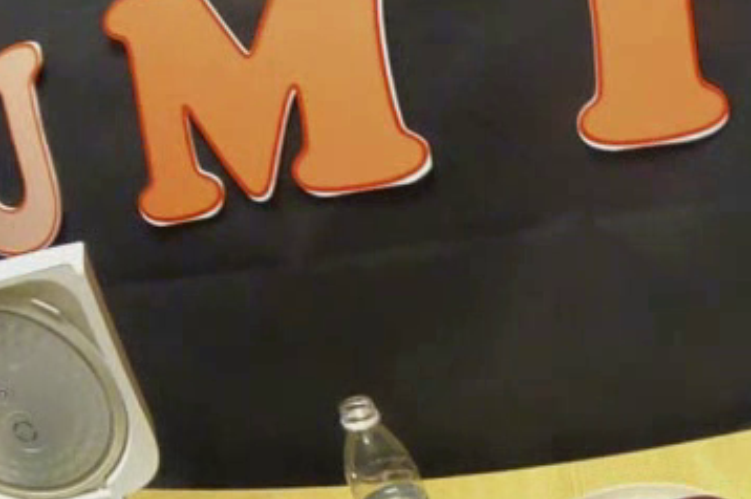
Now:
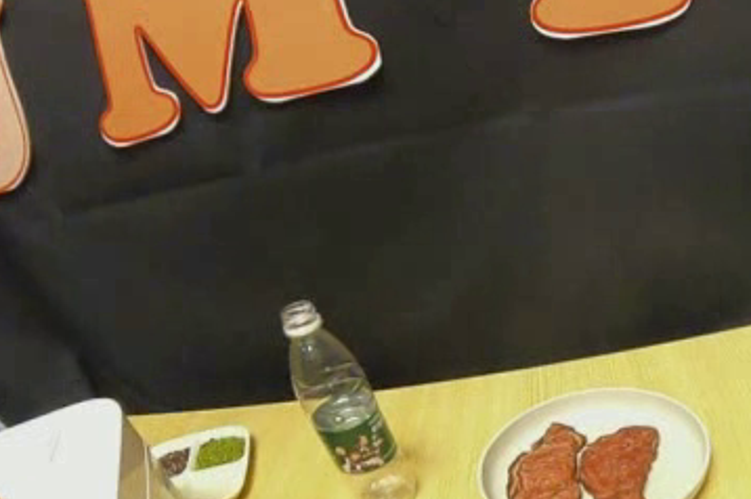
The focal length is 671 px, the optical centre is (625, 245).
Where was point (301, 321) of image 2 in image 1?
[359, 416]
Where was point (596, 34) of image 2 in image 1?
[640, 146]
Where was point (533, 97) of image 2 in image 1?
[577, 204]
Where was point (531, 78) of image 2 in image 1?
[576, 185]
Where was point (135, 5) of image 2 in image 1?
[183, 82]
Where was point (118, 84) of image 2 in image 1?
[160, 162]
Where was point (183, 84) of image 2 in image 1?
[229, 169]
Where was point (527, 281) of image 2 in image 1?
[564, 378]
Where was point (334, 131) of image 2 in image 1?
[380, 227]
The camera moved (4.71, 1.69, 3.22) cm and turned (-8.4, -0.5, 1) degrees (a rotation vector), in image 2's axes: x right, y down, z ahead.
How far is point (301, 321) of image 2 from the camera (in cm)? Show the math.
Match in image 1: (359, 416)
Lens distortion: too large to triangulate
Estimated depth ≈ 47.4 cm
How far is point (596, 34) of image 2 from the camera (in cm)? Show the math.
Match in image 1: (640, 146)
Lens distortion: too large to triangulate
Estimated depth ≈ 63.3 cm
